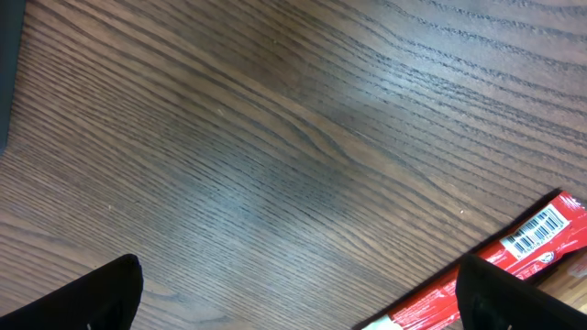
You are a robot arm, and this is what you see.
Find the depth of pixel [258, 108].
(A) 161 millimetres
(B) 318 millimetres
(A)
How far into the scene is pixel [265, 14], counting from the camera?
(A) 144 millimetres
(B) 258 millimetres
(C) 45 millimetres
(D) 81 millimetres
(A)
How far away does pixel [71, 119] sit from the point where this was shot?
(A) 119 millimetres
(B) 172 millimetres
(B)
